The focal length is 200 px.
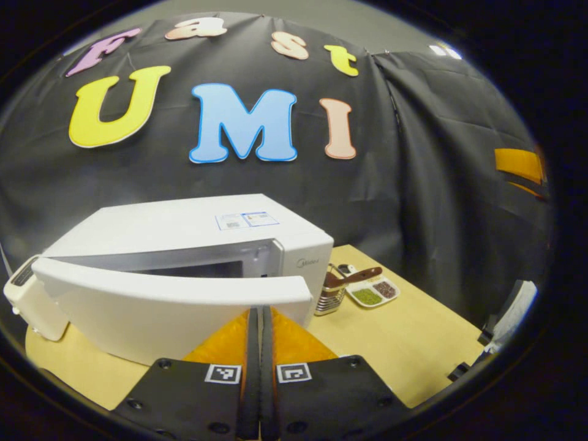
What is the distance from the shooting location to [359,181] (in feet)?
2.80

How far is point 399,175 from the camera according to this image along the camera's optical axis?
875 mm

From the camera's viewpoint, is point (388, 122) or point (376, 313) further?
point (388, 122)

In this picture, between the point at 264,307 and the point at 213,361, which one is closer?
the point at 213,361

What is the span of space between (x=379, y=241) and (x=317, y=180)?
0.47 metres

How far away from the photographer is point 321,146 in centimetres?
71.9

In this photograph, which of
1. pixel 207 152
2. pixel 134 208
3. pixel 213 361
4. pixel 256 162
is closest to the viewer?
pixel 213 361

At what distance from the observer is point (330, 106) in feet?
2.25

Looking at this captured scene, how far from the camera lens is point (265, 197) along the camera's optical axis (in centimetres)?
46.9

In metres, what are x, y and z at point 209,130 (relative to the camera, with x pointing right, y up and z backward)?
(-0.244, 0.317, -0.495)

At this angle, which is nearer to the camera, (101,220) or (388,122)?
(101,220)

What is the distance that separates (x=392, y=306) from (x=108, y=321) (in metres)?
0.63

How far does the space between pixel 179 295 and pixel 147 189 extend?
0.51 metres

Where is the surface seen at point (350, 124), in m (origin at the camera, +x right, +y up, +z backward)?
(0.271, 0.482, -0.759)

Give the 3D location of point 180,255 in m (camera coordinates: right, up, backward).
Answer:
(-0.129, -0.046, -0.194)

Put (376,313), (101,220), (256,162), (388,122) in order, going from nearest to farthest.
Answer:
1. (101,220)
2. (376,313)
3. (256,162)
4. (388,122)

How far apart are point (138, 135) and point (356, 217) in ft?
3.00

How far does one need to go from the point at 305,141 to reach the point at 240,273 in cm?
60.6

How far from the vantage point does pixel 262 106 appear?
1.814 feet

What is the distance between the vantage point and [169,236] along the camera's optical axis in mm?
216

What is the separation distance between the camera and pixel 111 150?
343 mm

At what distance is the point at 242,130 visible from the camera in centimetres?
54.8

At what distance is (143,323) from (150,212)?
0.28 m
